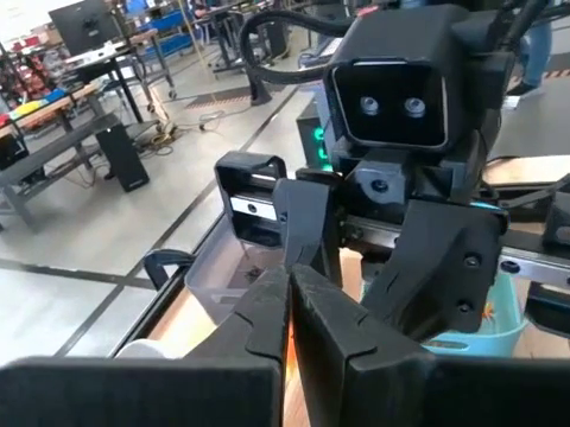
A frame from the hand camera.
What is the depth value of the spot at (52, 215) (m)?
Answer:
roughly 3.42 m
Tell me how far into the scene the spot at (217, 116) sits, measured from the camera. [m]
Answer:
roughly 4.66 m
What's the camera depth reading for the spot at (2, 298) (m)?
Answer:
roughly 2.44 m
Does the gap between the lens and the spot at (486, 61) exceed 0.2 m?
Answer:
no
What's the depth of the spot at (176, 197) in this frame (m)?
Answer:
roughly 3.09 m
i need the depth for the spot at (20, 339)
[m]
Answer:
roughly 2.02 m
how far apart the spot at (217, 116) and the spot at (52, 215)
[m]
Answer:
roughly 2.18 m
